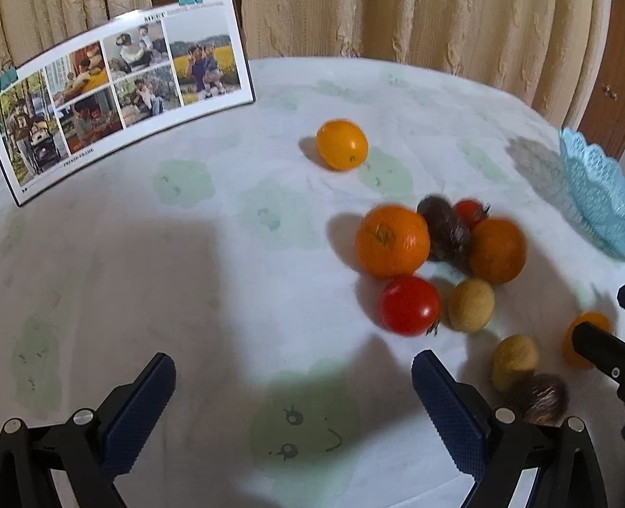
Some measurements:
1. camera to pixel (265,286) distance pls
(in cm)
About 14.8 centimeters.
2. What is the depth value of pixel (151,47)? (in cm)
Approximately 20.8 centimeters.
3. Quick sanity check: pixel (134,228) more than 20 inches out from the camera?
no
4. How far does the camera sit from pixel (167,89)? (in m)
Somewhere near 0.242 meters.
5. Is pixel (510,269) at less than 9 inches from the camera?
yes
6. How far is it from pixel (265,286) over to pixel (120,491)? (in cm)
Looks like 12.6 centimeters.
